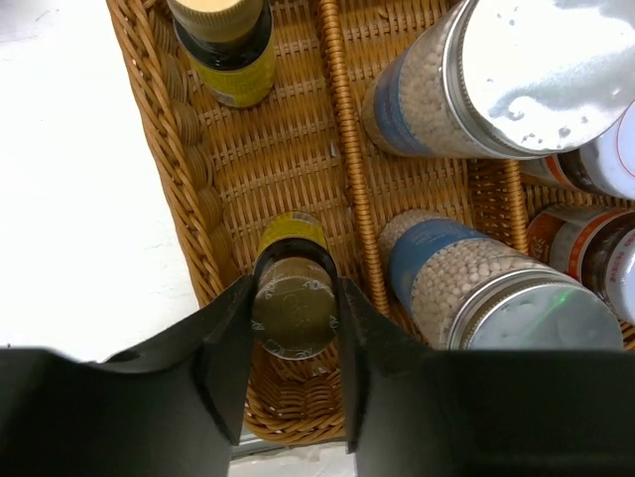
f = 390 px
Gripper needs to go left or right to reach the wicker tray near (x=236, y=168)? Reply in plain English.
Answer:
Left.
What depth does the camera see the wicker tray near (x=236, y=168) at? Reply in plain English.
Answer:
Depth: 0.259 m.
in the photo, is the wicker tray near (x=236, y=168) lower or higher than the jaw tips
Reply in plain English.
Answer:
The wicker tray near (x=236, y=168) is higher in the photo.
